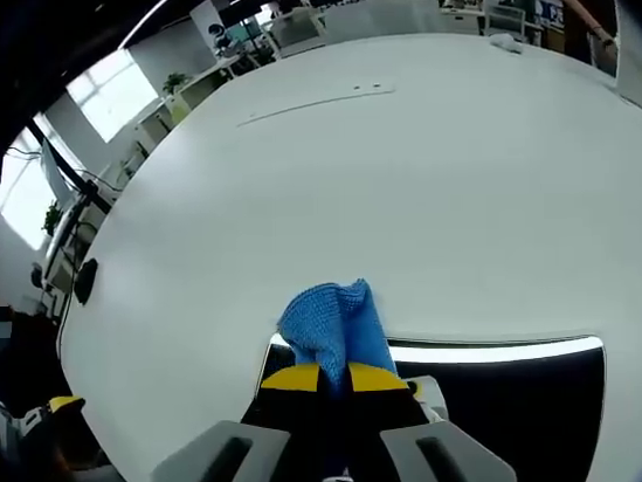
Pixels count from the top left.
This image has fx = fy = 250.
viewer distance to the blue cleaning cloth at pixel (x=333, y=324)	110 millimetres
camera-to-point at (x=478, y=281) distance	132 millimetres
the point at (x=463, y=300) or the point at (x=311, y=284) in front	The point at (x=463, y=300)
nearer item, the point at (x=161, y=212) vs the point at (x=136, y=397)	The point at (x=136, y=397)
